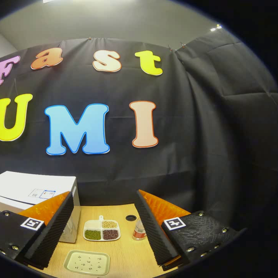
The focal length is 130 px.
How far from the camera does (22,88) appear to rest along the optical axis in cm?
40.7

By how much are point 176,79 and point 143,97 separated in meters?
0.345

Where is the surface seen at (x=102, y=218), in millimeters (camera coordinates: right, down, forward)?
(-145, 436, 464)

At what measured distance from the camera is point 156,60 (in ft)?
2.453

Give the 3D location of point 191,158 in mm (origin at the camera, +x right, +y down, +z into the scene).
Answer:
(360, 138, 772)

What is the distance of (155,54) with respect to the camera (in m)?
0.756

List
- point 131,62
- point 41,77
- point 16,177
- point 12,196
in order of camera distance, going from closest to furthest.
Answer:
point 12,196 → point 16,177 → point 41,77 → point 131,62

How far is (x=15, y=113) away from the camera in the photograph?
397 millimetres

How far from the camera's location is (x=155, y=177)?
0.685 metres

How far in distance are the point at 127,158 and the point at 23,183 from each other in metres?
0.518

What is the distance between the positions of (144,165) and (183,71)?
836mm

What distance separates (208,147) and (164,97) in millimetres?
437

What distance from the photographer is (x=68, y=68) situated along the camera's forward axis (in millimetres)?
525

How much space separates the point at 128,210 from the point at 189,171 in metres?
0.477

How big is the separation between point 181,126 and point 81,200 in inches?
30.36

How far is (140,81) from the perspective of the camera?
0.685m

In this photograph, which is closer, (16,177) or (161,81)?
(16,177)

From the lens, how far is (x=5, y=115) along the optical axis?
366 mm

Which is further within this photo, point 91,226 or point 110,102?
point 110,102

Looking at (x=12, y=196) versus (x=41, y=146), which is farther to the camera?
(x=41, y=146)

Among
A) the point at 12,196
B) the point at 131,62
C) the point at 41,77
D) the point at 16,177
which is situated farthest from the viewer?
the point at 131,62

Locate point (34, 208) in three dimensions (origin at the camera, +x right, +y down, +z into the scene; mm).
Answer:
(-89, 75, 64)

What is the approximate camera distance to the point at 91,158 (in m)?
0.567
